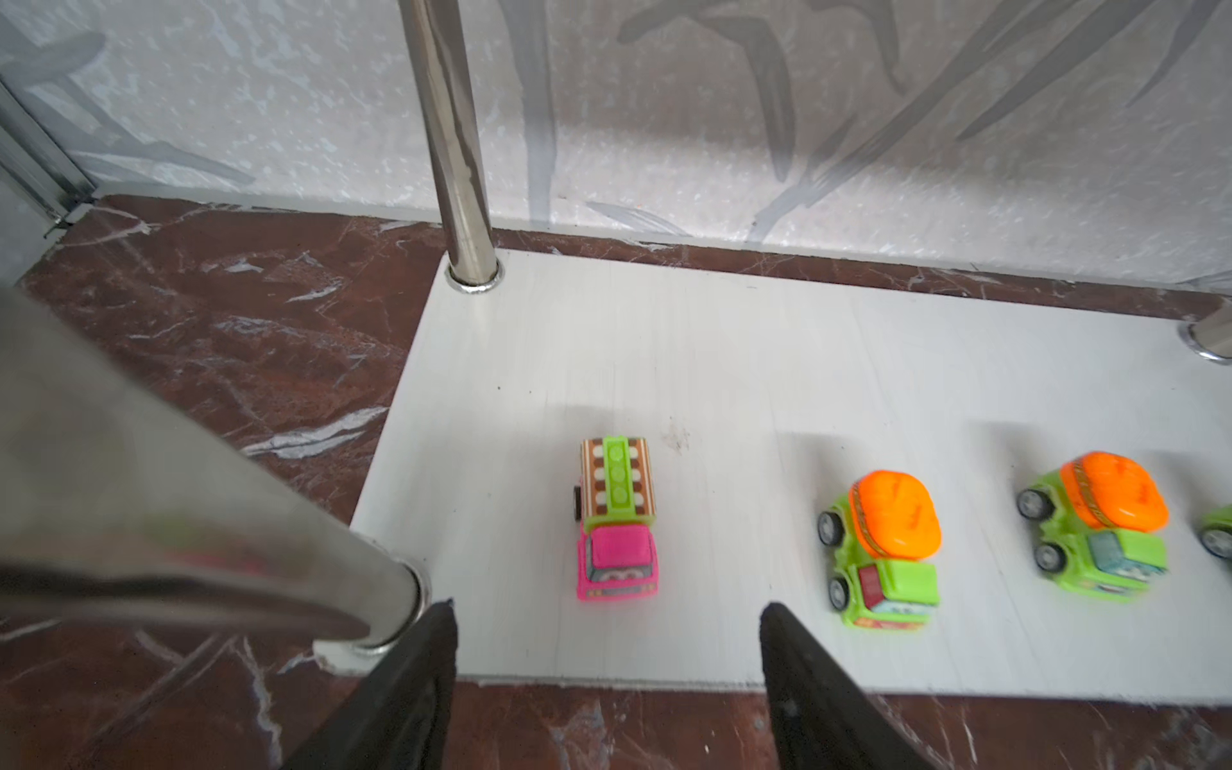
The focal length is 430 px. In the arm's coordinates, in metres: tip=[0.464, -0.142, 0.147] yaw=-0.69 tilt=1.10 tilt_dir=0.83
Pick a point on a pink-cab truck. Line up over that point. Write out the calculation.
Pink-cab truck: at (616, 523)
Spot straight below the gripper: (588, 667)
Gap right in the picture ≈ 0.006 m
Gap up in the picture ≈ 0.036 m
Picture right, in the arm's axes = (cos(yaw), sin(yaw)) = (cos(-0.69), sin(-0.69)) = (0.771, -0.637)
Picture up, in the arm's axes = (-sin(yaw), cos(yaw)) = (0.637, 0.771)
Move = gap right × picture right + gap up × picture up = 0.006 × (0.771, -0.637) + 0.036 × (0.637, 0.771) = (0.028, 0.024) m
New position = tip + move = (0.464, -0.142) + (0.028, 0.024) = (0.492, -0.118) m
Length of the move = √(0.028² + 0.024²) = 0.037 m
Lined up already (within 0.02 m)? 0.037 ≥ 0.02, so no
